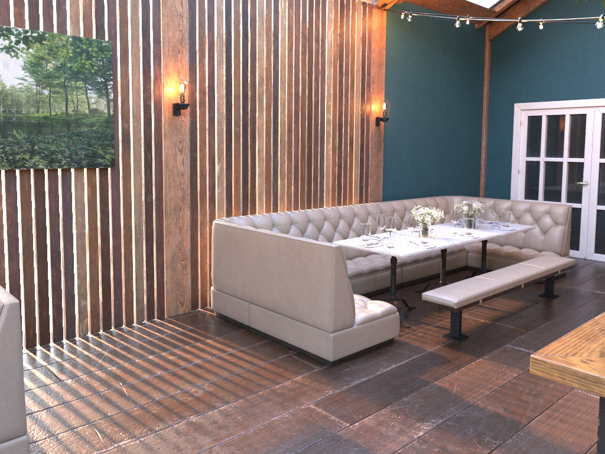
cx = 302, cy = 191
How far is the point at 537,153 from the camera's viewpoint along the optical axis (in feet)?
25.4

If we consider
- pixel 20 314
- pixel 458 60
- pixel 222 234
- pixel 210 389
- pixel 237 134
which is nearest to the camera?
pixel 210 389

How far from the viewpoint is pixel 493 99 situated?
26.8 feet

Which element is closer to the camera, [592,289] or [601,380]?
[601,380]

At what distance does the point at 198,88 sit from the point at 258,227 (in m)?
1.41

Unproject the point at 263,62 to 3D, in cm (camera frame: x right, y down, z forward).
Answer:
(-39, -129, 522)

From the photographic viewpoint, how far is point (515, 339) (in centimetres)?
420

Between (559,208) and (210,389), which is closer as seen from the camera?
(210,389)

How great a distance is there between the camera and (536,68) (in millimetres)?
7640

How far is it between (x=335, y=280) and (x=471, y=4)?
5271mm

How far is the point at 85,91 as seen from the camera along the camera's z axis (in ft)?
13.1

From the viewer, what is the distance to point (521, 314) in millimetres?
4829

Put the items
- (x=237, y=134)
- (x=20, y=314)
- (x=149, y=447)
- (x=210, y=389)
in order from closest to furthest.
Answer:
(x=149, y=447), (x=210, y=389), (x=20, y=314), (x=237, y=134)

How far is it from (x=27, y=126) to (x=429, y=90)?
204 inches

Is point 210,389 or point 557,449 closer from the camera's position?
point 557,449

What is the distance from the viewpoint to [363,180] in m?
6.35

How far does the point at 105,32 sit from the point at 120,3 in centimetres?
27

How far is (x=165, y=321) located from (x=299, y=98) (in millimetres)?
2645

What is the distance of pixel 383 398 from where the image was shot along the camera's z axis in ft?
10.5

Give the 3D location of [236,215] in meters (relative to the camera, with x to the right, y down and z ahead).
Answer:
(-0.64, 0.23, 5.12)

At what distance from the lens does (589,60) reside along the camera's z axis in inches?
280

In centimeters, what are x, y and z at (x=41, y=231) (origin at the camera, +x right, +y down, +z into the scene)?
(-196, 30, 393)

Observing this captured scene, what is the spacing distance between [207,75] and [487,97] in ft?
16.7
